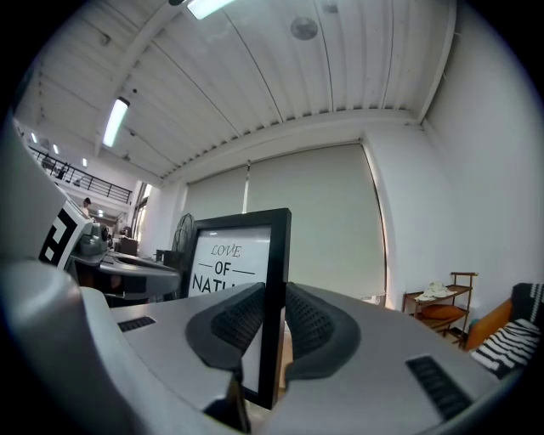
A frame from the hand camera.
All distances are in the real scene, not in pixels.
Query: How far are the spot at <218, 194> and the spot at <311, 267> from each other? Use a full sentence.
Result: The distance of the spot at <218, 194> from the spot at <311, 267> is about 2.20 metres.
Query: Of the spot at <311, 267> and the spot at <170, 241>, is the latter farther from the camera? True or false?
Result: True
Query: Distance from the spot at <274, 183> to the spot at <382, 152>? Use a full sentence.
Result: The vector from the spot at <382, 152> to the spot at <274, 183> has a length of 1.69 metres.
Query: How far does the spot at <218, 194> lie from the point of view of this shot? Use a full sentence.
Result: The depth of the spot at <218, 194> is 2.52 metres.
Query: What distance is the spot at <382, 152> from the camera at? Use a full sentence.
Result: The distance from the camera to the spot at <382, 152> comes out to 1.33 metres.
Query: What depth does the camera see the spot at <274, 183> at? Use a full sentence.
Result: The spot at <274, 183> appears at a camera distance of 2.07 metres.
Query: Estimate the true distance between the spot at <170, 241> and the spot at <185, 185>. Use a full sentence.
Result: The spot at <185, 185> lies at a distance from the spot at <170, 241> of about 1.53 metres.
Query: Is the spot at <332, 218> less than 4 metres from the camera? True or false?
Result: True
